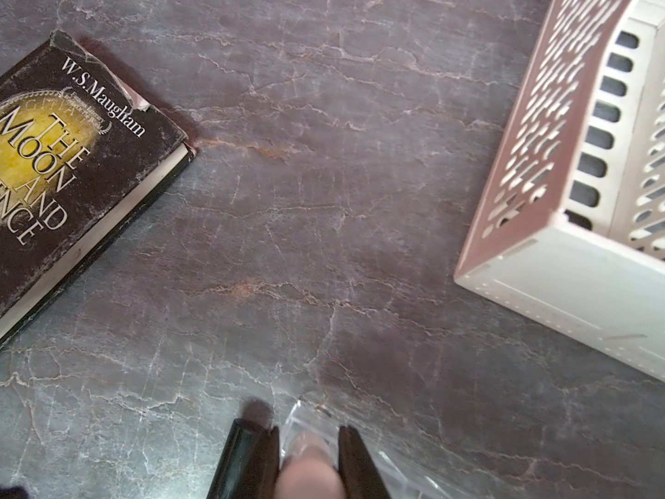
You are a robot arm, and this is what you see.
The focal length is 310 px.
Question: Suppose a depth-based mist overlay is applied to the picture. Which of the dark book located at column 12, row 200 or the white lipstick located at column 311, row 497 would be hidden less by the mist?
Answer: the white lipstick

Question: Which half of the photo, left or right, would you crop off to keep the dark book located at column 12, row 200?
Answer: right

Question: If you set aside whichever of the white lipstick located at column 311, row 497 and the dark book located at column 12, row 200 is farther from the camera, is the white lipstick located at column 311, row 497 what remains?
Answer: yes

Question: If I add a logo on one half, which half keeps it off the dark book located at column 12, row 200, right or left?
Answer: right

